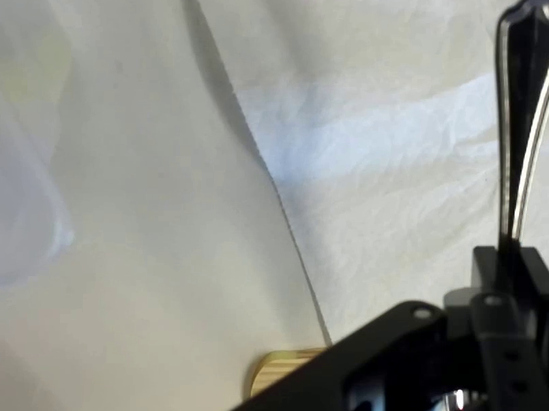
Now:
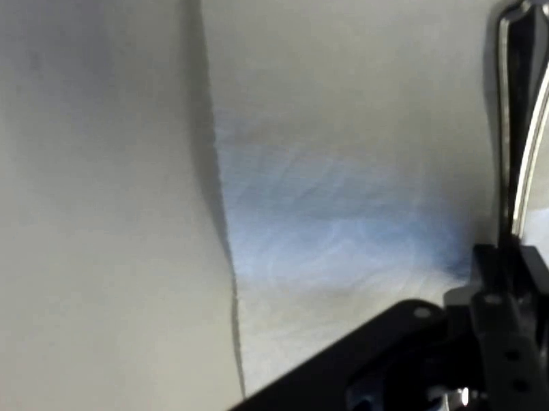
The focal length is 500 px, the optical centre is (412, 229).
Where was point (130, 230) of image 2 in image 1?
[202, 165]
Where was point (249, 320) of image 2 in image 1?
[293, 213]
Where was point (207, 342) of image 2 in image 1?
[271, 236]
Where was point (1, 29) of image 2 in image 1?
[100, 56]
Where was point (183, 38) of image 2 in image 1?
[198, 31]
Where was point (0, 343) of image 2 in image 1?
[147, 263]
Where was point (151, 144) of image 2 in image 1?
[198, 104]
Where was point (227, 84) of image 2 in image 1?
[231, 52]
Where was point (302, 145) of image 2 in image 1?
[288, 79]
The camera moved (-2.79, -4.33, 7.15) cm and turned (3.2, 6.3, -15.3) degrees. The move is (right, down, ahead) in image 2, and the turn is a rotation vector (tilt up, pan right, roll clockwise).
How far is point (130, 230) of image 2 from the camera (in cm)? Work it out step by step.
In image 1: (202, 165)
Lens distortion: small
With the camera's turn undone = (202, 165) rotated by (-3.2, -6.3, 15.3) degrees = (159, 128)
Disparity in y = 128 - 230 = -102 px
Pixels from centre = 128 - 229 = -101 px
Depth = (focal length · move down - pixels from centre · move ahead) / disparity = (500 · (-4.33) - (-101) · 7.15) / (-102) = (-2165 - (-722.15)) / (-102) = -1442.85 / (-102) = 14.1 cm
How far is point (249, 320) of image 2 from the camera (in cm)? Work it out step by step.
In image 1: (293, 213)
Lens distortion: small
With the camera's turn undone = (293, 213) rotated by (-3.2, -6.3, 15.3) degrees = (239, 201)
Disparity in y = 201 - 320 = -119 px
Pixels from centre = 201 - 229 = -28 px
Depth = (focal length · move down - pixels from centre · move ahead) / disparity = (500 · (-4.33) - (-28) · 7.15) / (-119) = (-2165 - (-200.2)) / (-119) = -1964.8 / (-119) = 16.5 cm
